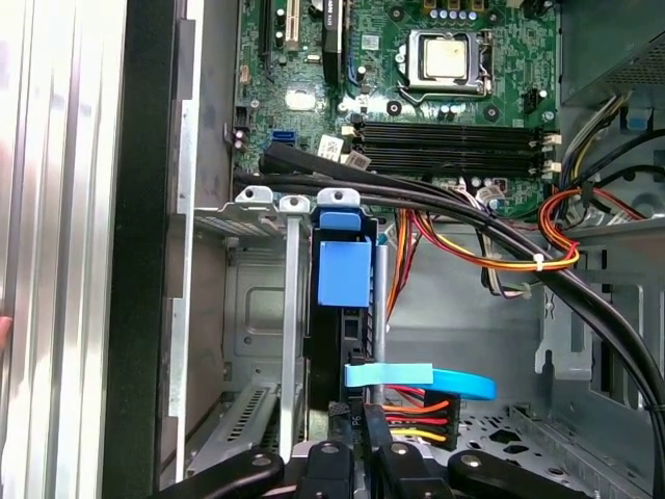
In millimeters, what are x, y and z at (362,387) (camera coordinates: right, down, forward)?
(12, 54, 166)

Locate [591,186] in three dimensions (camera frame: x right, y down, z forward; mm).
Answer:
(170, -45, 267)

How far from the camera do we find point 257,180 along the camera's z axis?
267 millimetres

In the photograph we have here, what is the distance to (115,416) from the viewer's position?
5.72 inches

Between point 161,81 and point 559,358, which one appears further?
point 559,358

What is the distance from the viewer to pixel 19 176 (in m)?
0.32

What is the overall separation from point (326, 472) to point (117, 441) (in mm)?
90

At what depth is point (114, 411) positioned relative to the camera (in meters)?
0.14

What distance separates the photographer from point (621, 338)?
0.659ft

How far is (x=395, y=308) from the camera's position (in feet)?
1.05

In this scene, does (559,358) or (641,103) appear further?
(641,103)

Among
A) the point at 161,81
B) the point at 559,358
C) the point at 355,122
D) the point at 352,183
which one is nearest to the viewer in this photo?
the point at 161,81

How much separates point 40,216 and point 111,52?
5.62 inches

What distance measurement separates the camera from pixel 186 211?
0.16 meters

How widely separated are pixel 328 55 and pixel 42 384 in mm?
321

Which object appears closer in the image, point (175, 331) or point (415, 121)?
point (175, 331)

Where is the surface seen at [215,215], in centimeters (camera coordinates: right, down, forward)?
(-5.3, -1.8, 18.6)

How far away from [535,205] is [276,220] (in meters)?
0.21

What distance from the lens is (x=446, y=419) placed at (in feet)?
0.57

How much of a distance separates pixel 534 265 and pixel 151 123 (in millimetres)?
198

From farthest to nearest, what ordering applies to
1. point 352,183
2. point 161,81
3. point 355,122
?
1. point 355,122
2. point 352,183
3. point 161,81

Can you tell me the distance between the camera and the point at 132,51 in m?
0.15

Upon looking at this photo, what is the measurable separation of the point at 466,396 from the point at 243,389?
19.2 centimetres
